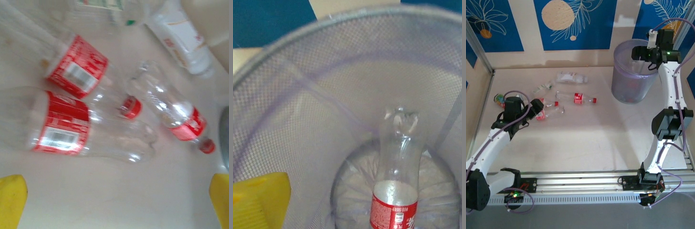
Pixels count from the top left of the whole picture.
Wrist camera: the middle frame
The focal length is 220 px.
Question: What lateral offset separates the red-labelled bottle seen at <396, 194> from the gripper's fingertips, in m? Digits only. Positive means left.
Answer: -0.025

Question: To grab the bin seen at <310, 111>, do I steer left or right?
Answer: left

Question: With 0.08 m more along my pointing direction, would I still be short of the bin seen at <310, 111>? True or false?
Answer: true

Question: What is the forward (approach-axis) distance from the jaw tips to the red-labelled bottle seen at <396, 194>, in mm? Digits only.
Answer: 119

